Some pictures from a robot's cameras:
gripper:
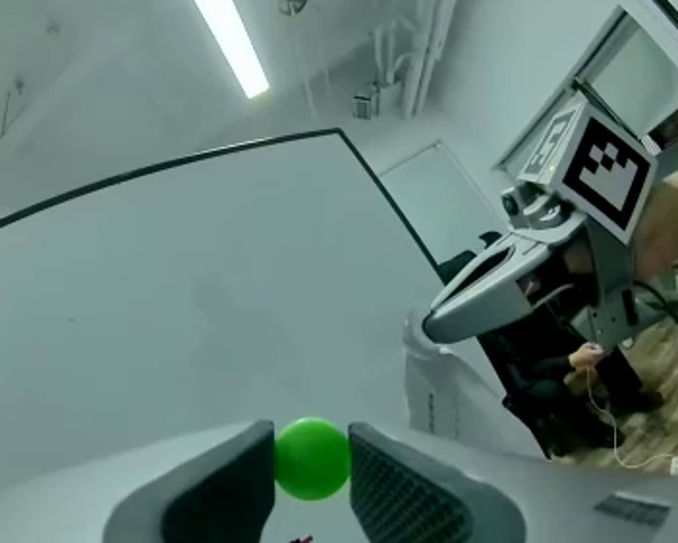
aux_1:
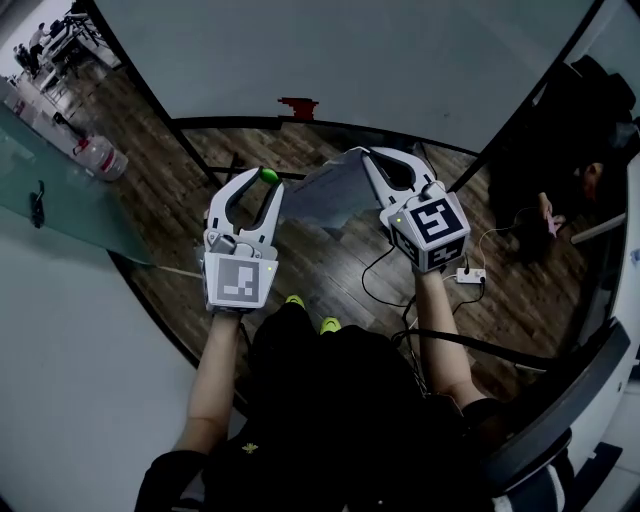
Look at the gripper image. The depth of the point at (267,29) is 2019 mm.
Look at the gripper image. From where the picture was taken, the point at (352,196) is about 713 mm away.
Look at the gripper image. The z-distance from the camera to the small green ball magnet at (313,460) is 110 mm.
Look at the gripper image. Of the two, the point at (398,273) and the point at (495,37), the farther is the point at (495,37).
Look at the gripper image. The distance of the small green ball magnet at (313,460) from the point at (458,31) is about 3522 mm.
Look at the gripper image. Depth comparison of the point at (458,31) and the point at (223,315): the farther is the point at (458,31).
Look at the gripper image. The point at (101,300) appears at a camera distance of 398 mm.
